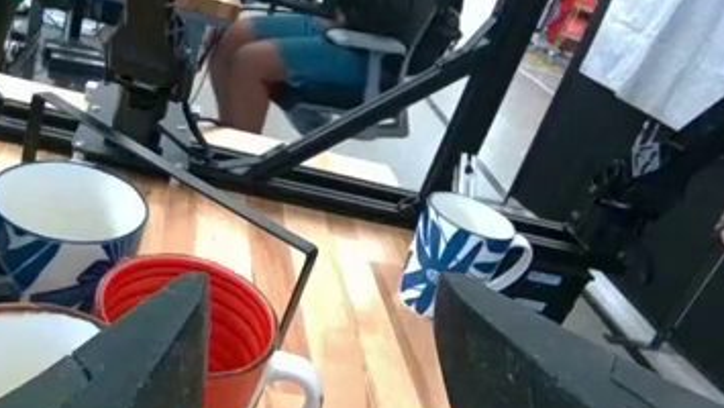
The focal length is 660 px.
the spot at (153, 131) camera depth (centimetres)	70.4
lens-to-spot at (547, 147) distance (centimetres)	312.3
which farther the spot at (117, 327) vs the spot at (415, 205)	spot at (415, 205)
depth order the spot at (653, 205) vs the spot at (537, 184) - farther	spot at (537, 184)
the spot at (174, 131) camera range (centimetres)	75.5
